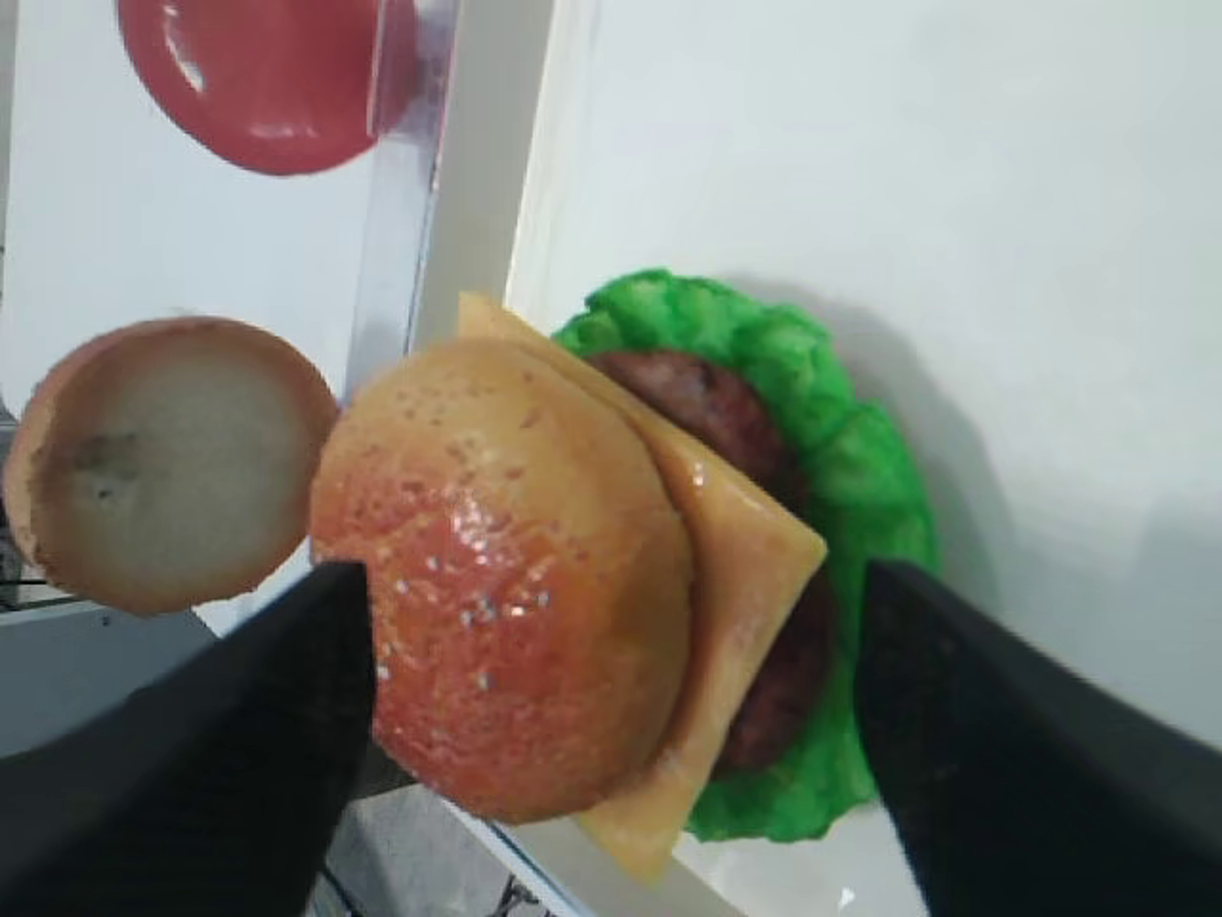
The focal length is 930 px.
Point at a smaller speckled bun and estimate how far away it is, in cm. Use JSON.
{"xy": [506, 514], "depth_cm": 15.1}
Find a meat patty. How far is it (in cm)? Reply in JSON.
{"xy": [707, 400], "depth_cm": 16.3}
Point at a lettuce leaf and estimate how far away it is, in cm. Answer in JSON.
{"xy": [867, 505], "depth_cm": 17.1}
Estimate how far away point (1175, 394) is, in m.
0.157
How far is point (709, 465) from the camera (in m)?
0.151
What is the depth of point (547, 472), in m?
0.151
